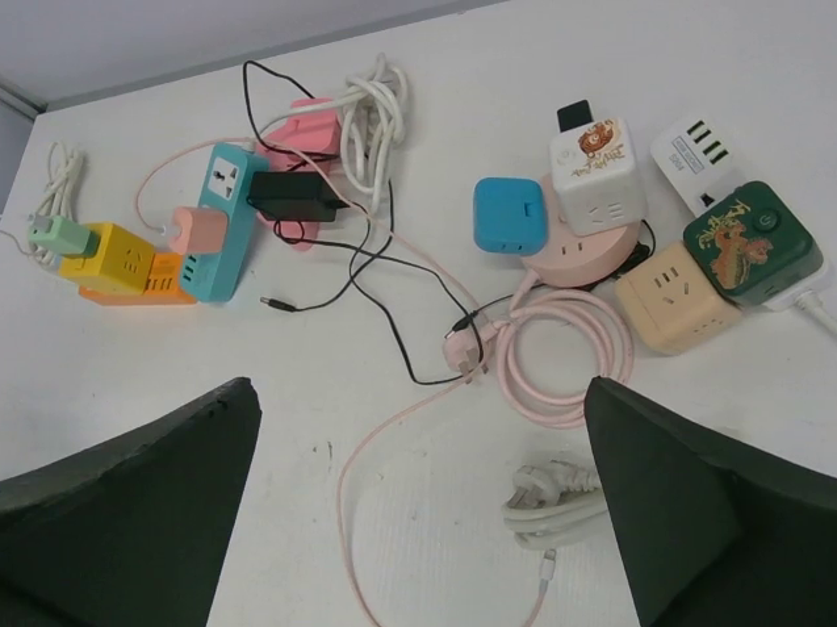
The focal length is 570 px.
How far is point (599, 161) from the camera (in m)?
0.376
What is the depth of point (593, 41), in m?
0.531
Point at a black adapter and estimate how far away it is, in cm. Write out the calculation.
Location: (291, 199)
Endpoints: (247, 196), (337, 196)
Size in pixels = 337 − 247 = 90 px
Physical size ≈ 8.3 cm
Distance from the camera = focal length × physical size ÷ size in pixels = 570 × 8.3 ÷ 90 = 52.6 cm
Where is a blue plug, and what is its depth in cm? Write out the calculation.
Location: (510, 216)
Endpoints: (473, 216), (547, 216)
Size in pixels = 547 − 473 = 74 px
Physical size ≈ 5.7 cm
Distance from the camera = focal length × physical size ÷ size in pixels = 570 × 5.7 ÷ 74 = 43.9 cm
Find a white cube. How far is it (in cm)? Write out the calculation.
Location: (597, 158)
Endpoints: (581, 124), (608, 229)
Size in pixels = √((608 − 581)² + (229 − 124)²) = 108 px
Physical size ≈ 7.6 cm
Distance from the camera = focal length × physical size ÷ size in pixels = 570 × 7.6 ÷ 108 = 40.1 cm
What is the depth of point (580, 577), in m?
0.399
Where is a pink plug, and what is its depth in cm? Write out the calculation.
Location: (193, 230)
Endpoints: (178, 230), (224, 234)
Size in pixels = √((224 − 178)² + (234 − 230)²) = 46 px
Physical size ≈ 4.3 cm
Distance from the camera = focal length × physical size ÷ size in pixels = 570 × 4.3 ÷ 46 = 53.3 cm
